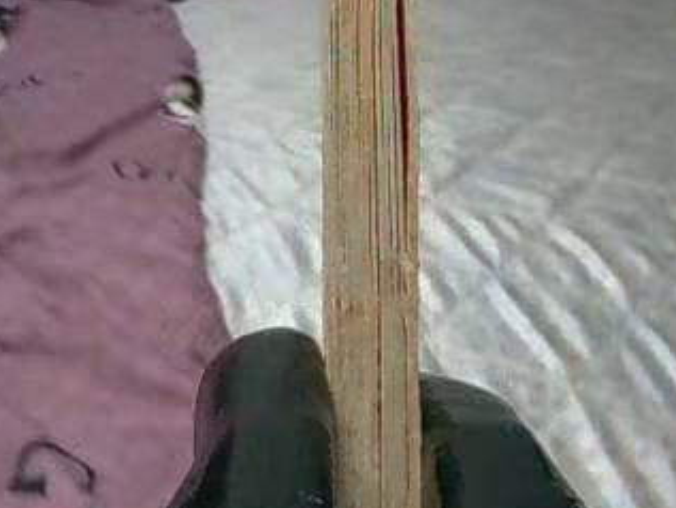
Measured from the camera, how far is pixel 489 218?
0.69m

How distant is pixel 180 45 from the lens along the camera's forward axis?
100.0cm

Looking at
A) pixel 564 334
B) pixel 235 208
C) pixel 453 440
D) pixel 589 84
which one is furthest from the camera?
pixel 589 84

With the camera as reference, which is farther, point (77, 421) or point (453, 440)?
point (77, 421)

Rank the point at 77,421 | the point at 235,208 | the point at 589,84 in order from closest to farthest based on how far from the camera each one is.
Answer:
the point at 77,421 → the point at 235,208 → the point at 589,84

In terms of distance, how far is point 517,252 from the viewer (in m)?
0.64

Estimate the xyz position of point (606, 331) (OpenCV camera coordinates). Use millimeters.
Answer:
(168, 50, 554)

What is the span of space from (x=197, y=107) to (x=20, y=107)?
168 mm

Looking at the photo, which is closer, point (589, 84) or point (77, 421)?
point (77, 421)

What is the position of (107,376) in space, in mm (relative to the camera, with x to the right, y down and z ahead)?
(-127, 68, 472)

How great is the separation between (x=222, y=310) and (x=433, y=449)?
1.678 feet

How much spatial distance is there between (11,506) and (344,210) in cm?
35.6

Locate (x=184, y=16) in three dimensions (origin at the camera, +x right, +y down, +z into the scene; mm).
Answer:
(-215, -329, 1237)

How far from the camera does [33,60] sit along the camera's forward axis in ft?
3.11

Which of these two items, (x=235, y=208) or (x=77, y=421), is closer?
(x=77, y=421)

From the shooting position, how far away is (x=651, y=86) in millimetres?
959

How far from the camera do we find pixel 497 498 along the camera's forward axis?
2.65 inches

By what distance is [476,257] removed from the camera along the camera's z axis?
2.091 ft

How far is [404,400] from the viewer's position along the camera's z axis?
0.08 m

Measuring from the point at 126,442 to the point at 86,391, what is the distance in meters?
0.05

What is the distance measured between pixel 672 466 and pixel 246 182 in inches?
17.05

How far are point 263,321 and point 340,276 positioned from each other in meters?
0.49

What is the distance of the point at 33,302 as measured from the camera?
1.779ft
